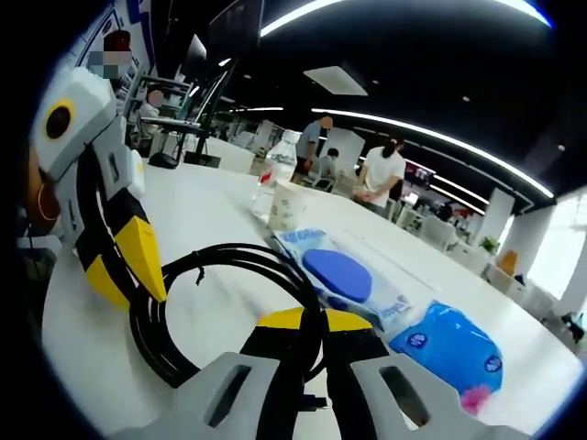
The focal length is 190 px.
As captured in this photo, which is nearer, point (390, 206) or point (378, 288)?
point (378, 288)

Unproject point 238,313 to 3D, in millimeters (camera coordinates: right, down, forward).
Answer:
(-65, 80, 149)

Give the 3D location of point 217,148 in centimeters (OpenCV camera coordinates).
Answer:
(-105.4, -83.4, 189.1)

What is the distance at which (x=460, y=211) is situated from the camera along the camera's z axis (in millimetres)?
4048

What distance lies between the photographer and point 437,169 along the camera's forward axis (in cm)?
419.9

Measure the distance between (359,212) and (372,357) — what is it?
875 millimetres

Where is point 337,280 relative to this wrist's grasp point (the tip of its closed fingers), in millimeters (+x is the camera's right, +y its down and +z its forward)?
(21, 16, 104)

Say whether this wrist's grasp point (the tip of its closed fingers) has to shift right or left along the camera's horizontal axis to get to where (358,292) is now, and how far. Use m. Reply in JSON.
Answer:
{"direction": "right", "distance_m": 0.044}

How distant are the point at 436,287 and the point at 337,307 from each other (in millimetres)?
320

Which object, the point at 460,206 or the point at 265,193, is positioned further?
the point at 460,206

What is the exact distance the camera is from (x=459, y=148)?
342.8cm

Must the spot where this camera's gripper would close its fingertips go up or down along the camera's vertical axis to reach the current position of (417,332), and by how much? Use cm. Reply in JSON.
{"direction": "down", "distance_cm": 3.7}

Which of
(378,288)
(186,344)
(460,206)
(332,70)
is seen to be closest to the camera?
(186,344)

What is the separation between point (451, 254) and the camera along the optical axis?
2.430 meters

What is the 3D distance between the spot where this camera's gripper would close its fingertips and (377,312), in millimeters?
81

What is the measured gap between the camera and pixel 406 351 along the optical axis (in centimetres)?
12.2

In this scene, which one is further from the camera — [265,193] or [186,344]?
[265,193]

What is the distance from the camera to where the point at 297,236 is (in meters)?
0.309

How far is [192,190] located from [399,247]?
1.974ft

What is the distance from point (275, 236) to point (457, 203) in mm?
5492

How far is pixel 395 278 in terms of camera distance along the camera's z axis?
34.3 centimetres

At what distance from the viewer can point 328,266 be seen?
0.846 ft

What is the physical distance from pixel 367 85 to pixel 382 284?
13.770ft

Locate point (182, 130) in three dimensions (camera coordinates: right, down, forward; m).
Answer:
(-0.560, -0.403, 0.639)

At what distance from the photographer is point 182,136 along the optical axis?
132.8 cm

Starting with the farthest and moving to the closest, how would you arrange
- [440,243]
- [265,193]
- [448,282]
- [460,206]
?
[460,206] > [440,243] > [448,282] > [265,193]

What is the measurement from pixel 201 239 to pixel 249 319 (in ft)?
0.440
